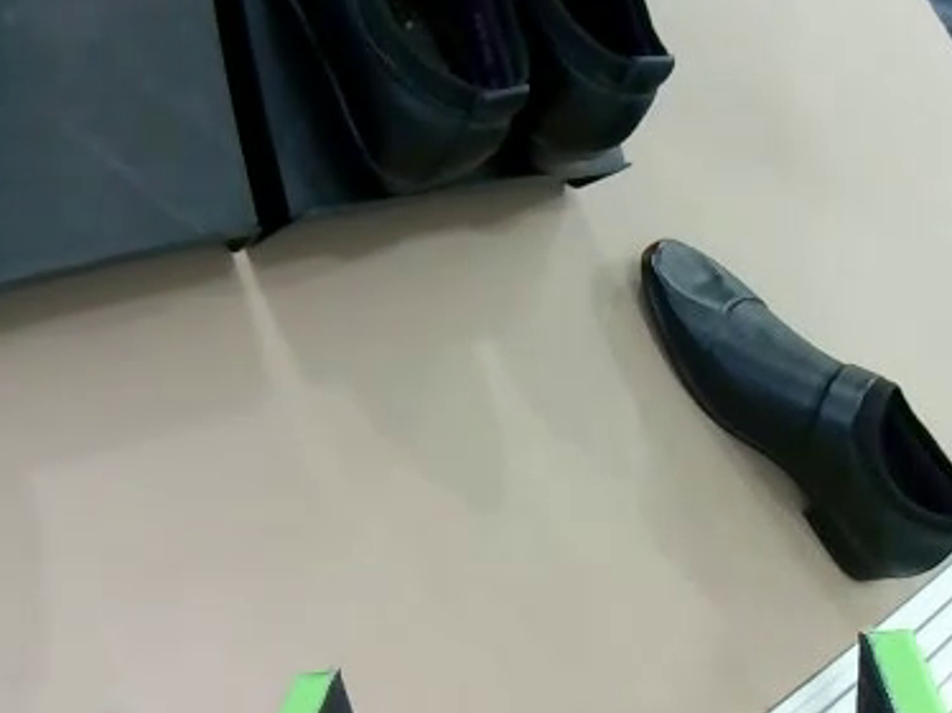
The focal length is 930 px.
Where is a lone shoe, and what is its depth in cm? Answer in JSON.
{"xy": [808, 408], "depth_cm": 53.9}
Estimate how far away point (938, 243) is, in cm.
80.9
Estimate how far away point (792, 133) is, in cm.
74.2
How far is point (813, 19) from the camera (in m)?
0.832
